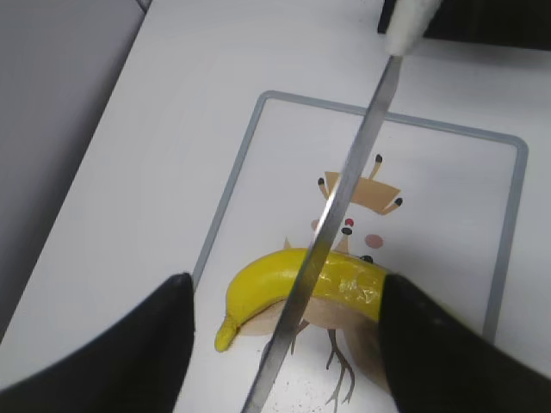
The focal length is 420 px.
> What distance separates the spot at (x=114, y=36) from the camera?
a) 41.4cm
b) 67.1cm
a) 41.4cm
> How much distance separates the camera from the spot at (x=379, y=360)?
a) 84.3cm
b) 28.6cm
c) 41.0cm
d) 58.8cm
b) 28.6cm
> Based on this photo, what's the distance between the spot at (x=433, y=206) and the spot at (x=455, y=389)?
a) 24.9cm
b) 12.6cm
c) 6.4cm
a) 24.9cm
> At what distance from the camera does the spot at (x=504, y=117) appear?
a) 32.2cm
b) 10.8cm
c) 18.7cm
a) 32.2cm
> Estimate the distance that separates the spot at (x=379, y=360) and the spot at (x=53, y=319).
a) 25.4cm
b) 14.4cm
a) 25.4cm
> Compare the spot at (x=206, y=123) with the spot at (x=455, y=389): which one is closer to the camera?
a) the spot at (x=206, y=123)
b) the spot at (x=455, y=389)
b) the spot at (x=455, y=389)
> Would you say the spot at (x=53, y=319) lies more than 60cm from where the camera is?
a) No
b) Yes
a) No
